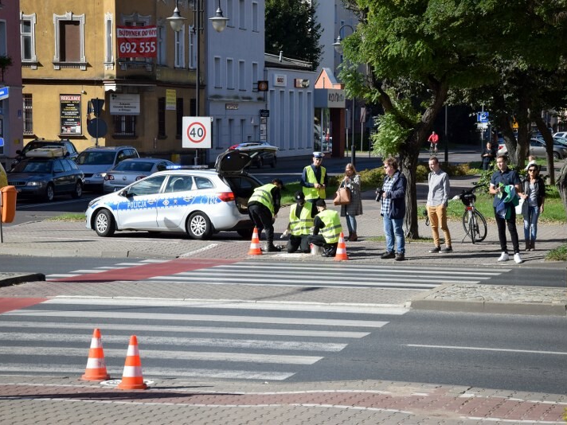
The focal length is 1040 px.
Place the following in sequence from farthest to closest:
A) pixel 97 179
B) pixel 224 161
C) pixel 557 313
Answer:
pixel 97 179, pixel 224 161, pixel 557 313

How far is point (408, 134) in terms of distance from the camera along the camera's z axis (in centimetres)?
2245

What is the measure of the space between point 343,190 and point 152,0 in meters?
37.5

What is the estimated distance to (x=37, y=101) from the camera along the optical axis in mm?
56573

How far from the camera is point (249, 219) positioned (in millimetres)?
23848

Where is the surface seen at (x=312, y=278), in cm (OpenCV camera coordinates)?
(49, 112, 1765)

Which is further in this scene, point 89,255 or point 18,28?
point 18,28

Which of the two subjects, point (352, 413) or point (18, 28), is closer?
point (352, 413)

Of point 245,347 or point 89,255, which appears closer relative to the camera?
point 245,347

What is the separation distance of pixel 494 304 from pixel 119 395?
668 cm

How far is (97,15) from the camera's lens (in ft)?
184

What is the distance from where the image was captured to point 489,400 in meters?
8.58

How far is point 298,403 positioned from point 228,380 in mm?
1509

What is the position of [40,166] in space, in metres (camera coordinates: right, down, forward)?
(-9.03, -1.70, 38.55)

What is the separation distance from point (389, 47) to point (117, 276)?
23.4ft

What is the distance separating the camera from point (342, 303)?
14.4 m

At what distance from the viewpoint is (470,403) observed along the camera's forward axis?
333 inches

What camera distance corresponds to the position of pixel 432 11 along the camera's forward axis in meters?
19.7

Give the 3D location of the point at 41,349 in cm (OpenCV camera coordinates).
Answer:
(-265, 150, 1136)

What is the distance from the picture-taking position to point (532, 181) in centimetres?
2150

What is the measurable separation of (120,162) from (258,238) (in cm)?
1939

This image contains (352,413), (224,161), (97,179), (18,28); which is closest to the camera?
(352,413)

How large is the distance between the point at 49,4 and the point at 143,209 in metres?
35.6
